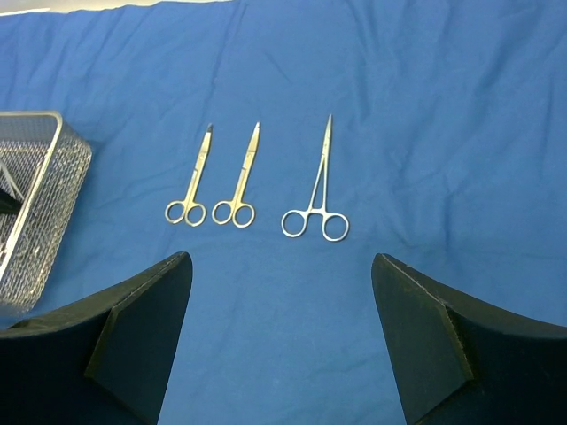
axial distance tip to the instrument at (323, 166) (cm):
21.4
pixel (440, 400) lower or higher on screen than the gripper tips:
lower
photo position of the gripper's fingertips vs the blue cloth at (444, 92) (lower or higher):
lower
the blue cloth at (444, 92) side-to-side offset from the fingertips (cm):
right by 18.9
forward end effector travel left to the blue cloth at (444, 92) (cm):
27.8
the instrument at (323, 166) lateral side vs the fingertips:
right
